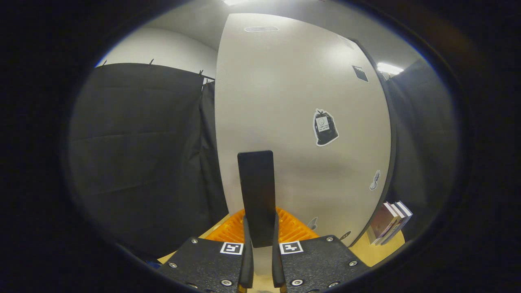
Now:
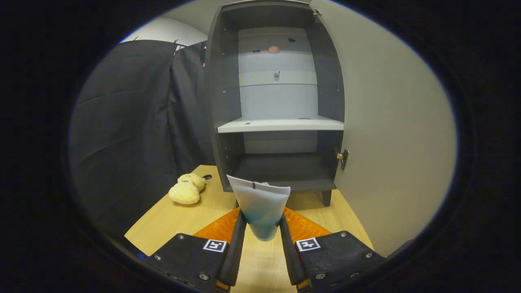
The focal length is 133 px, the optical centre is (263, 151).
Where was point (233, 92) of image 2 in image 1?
hidden
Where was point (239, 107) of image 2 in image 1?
hidden
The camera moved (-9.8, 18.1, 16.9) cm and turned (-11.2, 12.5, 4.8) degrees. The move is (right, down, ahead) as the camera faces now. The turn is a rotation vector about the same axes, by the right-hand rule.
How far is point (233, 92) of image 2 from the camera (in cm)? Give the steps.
Same point in image 1: hidden, so can't triangulate
Estimated depth ~ 43.9 cm
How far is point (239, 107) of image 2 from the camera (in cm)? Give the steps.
Same point in image 1: hidden, so can't triangulate
Estimated depth ~ 51.8 cm
